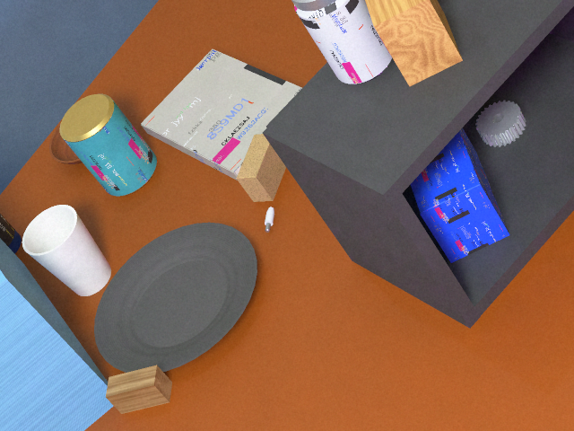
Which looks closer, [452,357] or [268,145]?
[452,357]

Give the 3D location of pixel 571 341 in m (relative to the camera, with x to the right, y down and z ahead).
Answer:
(0.265, 0.117, 1.522)

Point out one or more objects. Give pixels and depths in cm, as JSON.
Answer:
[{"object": "can", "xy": [108, 145], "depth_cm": 190.6}, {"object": "gear", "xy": [500, 123], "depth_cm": 170.0}]

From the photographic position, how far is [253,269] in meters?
1.76

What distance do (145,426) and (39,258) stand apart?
243 millimetres

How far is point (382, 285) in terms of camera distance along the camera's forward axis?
1679mm

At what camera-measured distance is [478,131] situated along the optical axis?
170.8cm

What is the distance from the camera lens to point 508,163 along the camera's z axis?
1683mm

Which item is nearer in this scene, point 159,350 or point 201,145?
point 159,350

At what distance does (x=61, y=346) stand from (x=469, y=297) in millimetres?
421

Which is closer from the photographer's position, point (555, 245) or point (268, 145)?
point (555, 245)

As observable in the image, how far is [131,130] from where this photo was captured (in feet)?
6.34

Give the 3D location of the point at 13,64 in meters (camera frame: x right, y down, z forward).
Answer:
(-0.409, -0.226, 2.450)

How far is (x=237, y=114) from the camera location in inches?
76.30

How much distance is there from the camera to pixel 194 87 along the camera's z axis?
2.01 metres

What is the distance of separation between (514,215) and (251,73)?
18.46 inches

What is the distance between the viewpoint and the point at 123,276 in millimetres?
1851

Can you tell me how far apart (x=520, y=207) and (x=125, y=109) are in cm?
63.6
